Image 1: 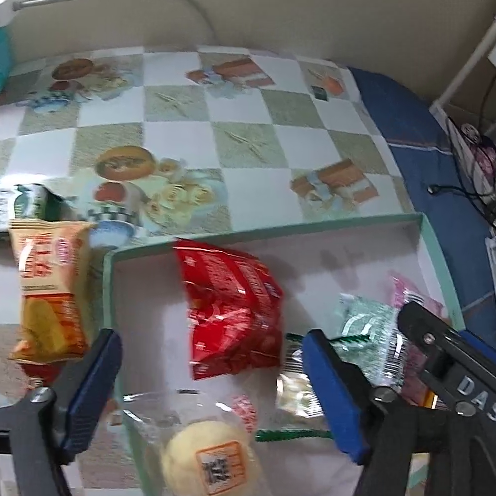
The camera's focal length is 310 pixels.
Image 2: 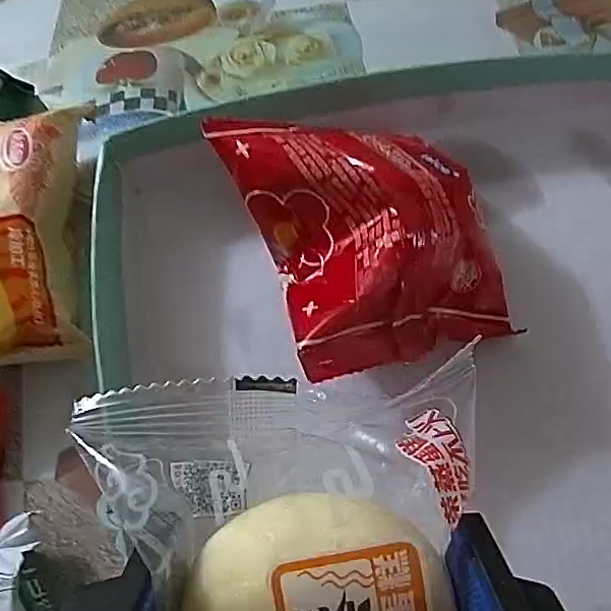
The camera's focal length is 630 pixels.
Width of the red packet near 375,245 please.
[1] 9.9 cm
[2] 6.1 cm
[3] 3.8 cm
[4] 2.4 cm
2
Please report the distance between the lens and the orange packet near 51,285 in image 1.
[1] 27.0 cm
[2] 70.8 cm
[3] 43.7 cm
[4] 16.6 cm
4
